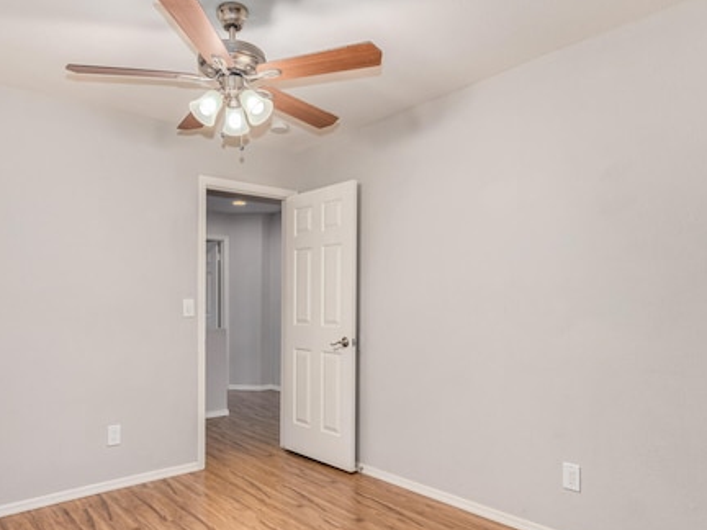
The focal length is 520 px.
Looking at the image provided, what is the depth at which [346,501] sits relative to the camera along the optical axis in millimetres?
3081

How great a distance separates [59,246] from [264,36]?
1713 millimetres

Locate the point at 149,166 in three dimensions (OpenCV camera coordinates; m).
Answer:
(-1.37, -0.66, 3.40)

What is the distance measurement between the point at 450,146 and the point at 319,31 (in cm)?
114

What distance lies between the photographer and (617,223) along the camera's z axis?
8.41 feet

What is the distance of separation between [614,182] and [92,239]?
286 cm

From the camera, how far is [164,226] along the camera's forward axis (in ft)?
11.3

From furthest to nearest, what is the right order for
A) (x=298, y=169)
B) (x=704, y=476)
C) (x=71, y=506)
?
(x=298, y=169) > (x=71, y=506) > (x=704, y=476)

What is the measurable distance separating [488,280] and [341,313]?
110 cm

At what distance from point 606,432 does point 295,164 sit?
2.88 metres

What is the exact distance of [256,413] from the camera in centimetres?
547

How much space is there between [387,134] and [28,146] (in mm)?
2231

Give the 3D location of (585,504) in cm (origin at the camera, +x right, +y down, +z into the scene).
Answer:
(109, 115, 257)

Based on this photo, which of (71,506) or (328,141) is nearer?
(71,506)

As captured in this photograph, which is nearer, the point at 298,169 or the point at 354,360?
the point at 354,360

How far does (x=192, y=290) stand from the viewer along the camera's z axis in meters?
3.57

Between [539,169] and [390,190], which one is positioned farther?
[390,190]

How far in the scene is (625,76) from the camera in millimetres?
2572

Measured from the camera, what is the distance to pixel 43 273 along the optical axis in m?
2.89

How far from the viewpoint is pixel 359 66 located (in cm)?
200

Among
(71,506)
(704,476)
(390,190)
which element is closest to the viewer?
(704,476)

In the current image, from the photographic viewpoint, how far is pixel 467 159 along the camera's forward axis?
10.4ft

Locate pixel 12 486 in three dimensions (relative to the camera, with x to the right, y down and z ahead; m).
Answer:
(-1.93, 1.25, 2.70)
